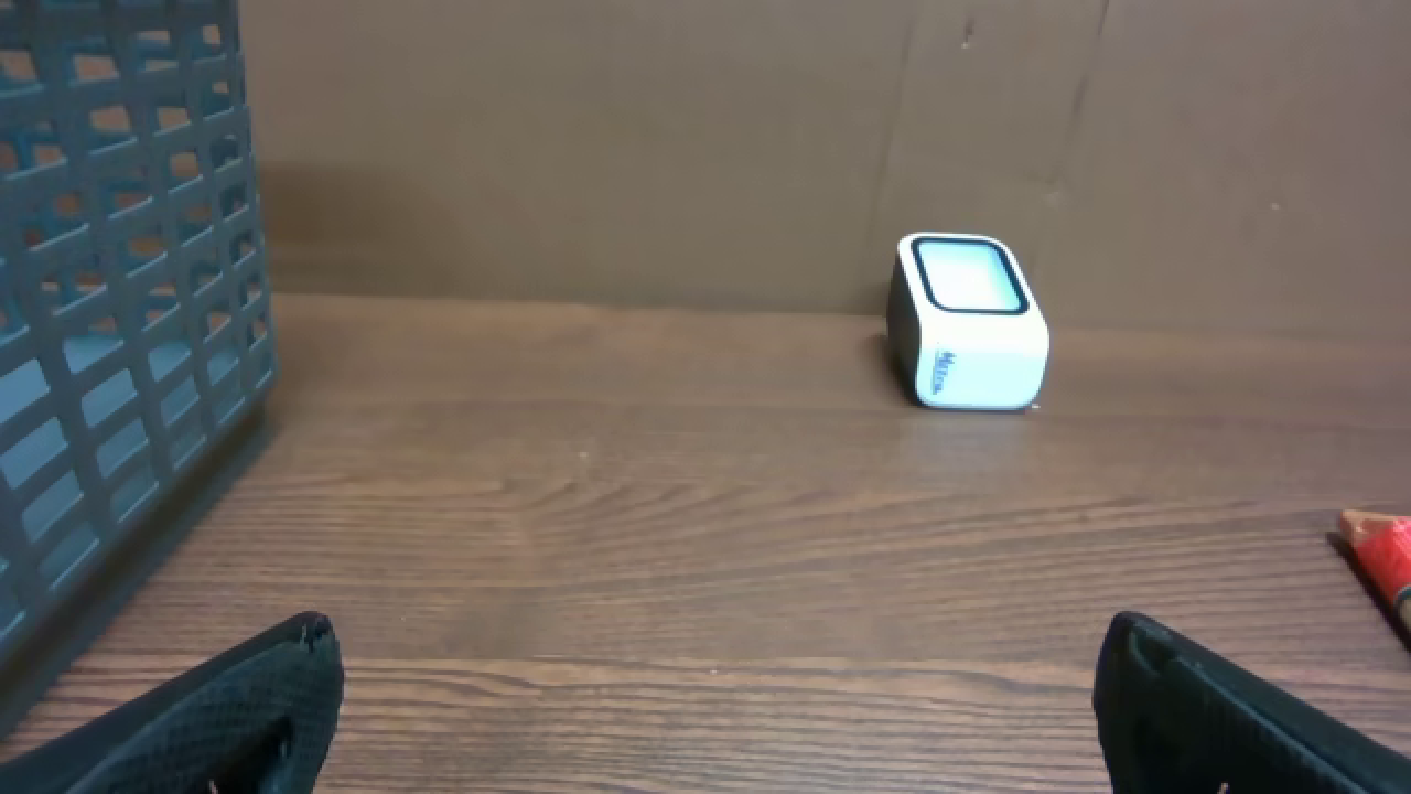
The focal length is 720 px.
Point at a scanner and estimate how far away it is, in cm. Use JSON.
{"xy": [968, 325], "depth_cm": 47.6}
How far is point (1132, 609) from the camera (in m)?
0.339
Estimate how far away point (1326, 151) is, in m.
0.572
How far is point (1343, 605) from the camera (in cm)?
35.0
